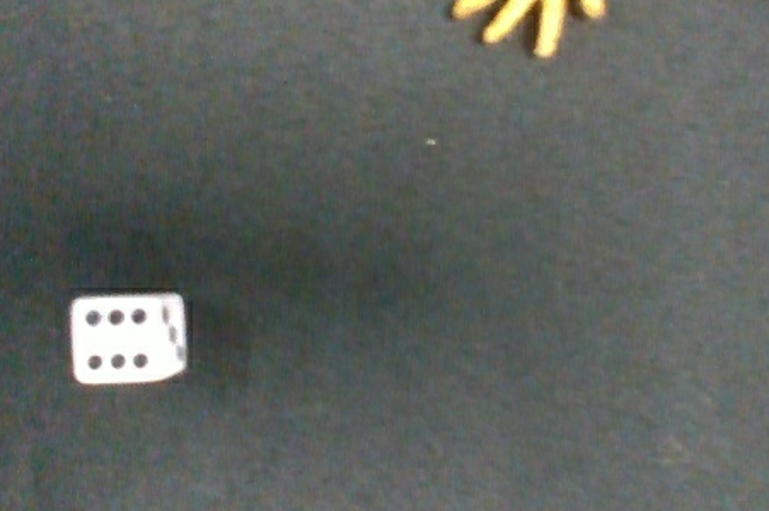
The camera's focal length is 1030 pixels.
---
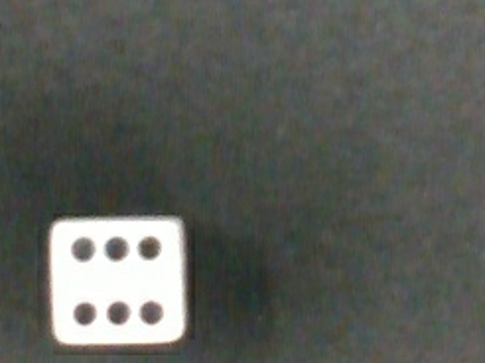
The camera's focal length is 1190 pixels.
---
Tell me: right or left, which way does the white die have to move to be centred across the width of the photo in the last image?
Right
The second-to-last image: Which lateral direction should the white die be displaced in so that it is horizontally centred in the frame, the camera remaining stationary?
Right
